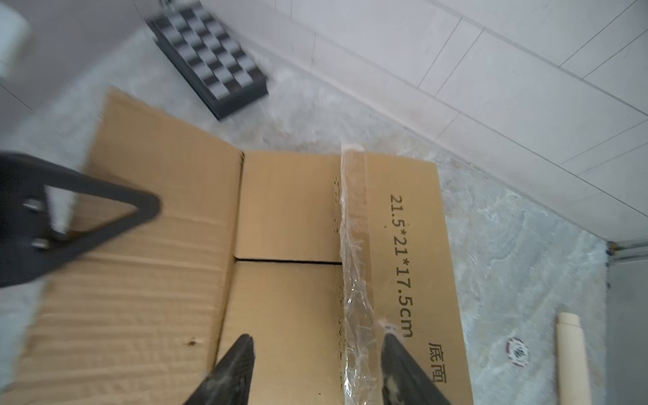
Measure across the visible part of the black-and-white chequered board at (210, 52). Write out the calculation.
True size ≈ 13.3 cm
Endpoints: (182, 76), (230, 36)
Size in the image = √((230 - 182)² + (76 - 36)²) = 62 px
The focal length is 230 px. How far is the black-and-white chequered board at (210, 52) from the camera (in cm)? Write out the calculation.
Distance = focal length × true size / size in the image = 230 × 13.3 / 62 = 49.3 cm
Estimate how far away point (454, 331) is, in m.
0.192
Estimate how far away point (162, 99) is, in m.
0.451
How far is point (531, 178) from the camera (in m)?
0.495
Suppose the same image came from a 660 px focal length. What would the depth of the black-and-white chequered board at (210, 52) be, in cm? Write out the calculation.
Distance = focal length × true size / size in the image = 660 × 13.3 / 62 = 141.6 cm
